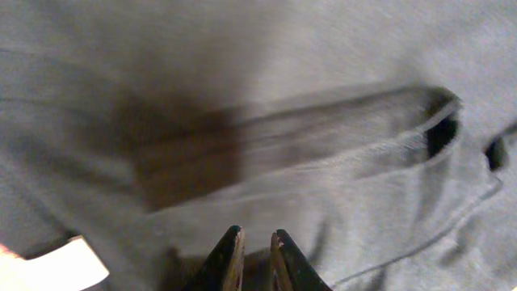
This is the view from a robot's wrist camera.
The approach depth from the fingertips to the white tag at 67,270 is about 2.2 cm.
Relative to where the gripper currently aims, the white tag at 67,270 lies 9.9 cm to the left and 4.5 cm down.
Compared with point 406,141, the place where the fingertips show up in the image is lower.
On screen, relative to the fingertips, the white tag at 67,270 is lower.
